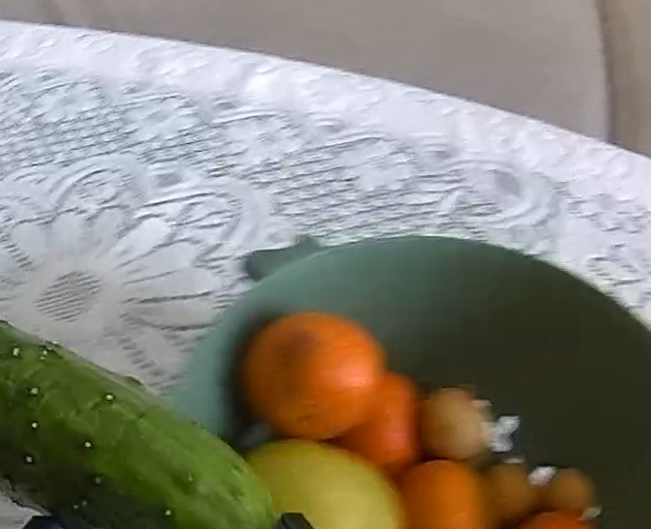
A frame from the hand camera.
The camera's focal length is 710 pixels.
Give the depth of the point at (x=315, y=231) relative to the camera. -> About 0.41 m
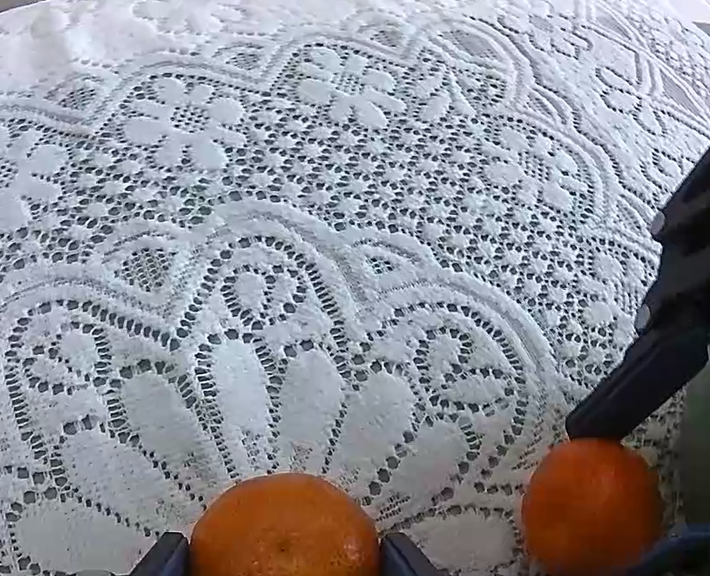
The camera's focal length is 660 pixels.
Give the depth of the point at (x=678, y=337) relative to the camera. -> About 0.15 m
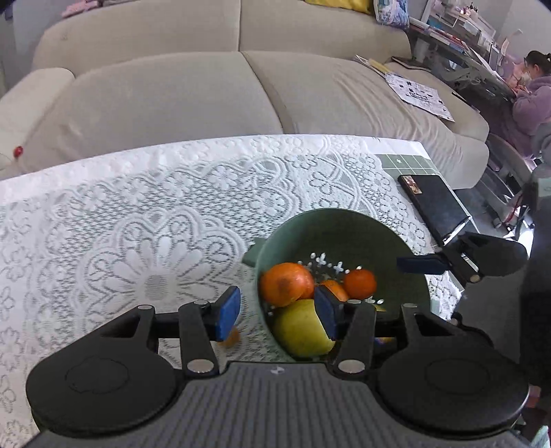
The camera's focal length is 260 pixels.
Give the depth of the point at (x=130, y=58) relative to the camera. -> About 0.74 m
